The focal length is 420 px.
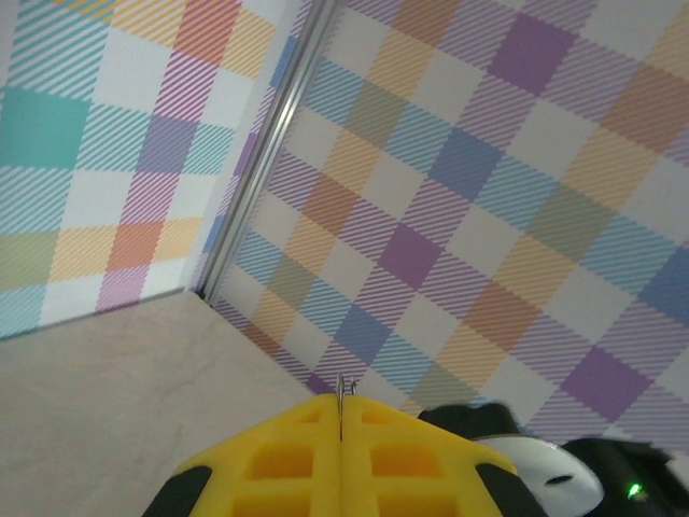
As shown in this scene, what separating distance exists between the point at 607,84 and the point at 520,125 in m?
0.12

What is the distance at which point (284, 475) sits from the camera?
0.242ft

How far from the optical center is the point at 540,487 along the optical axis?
229 millimetres

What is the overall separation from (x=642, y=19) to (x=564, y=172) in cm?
20.6

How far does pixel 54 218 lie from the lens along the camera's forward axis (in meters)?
0.54

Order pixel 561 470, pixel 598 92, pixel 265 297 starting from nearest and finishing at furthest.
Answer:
1. pixel 561 470
2. pixel 598 92
3. pixel 265 297

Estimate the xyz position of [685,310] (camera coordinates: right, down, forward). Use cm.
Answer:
(47.1, 6.9, 56.8)

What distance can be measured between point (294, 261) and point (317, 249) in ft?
0.19

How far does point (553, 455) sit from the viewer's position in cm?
22.6

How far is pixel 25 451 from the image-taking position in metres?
0.46

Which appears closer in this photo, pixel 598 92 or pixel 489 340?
pixel 598 92

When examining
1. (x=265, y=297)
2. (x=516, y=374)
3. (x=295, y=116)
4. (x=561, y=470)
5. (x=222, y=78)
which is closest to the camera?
(x=561, y=470)

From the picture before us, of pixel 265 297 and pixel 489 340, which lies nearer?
pixel 489 340

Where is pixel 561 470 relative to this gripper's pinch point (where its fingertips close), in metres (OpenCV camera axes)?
(0.121, 0.080, 0.136)

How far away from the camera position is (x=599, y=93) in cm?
57.2

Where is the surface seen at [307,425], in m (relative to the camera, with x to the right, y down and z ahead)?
(-0.006, 0.030, 0.077)

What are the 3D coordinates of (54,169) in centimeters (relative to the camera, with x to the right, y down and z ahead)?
(-34.0, -10.8, 50.2)

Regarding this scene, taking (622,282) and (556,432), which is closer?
(622,282)

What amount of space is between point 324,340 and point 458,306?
27.0 cm

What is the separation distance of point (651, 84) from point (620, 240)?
207 millimetres

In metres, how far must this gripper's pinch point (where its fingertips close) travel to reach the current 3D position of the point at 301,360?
0.79

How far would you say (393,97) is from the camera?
69.7 cm

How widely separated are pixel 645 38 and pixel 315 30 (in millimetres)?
477

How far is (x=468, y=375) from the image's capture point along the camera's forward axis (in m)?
0.71

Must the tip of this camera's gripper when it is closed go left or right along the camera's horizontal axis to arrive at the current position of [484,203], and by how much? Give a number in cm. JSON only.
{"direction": "right", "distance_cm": 22.8}

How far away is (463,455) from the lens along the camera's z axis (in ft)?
0.22

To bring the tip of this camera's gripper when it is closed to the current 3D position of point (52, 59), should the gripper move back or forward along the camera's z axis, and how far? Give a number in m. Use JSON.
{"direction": "forward", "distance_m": 0.342}
